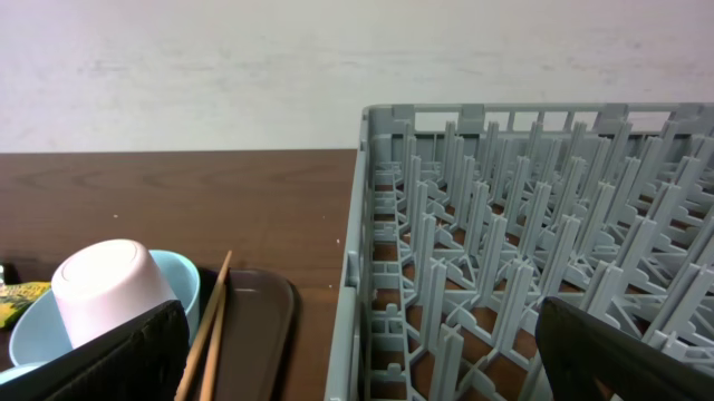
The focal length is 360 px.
required lateral move for the yellow-green packet seen at (18,294) - Left
required lateral move for the cup seen at (109,285) - Left
end effector approach offset of the yellow-green packet seen at (18,294) - 18.0 cm
end effector to the cup seen at (109,285) axial - 11.2 cm
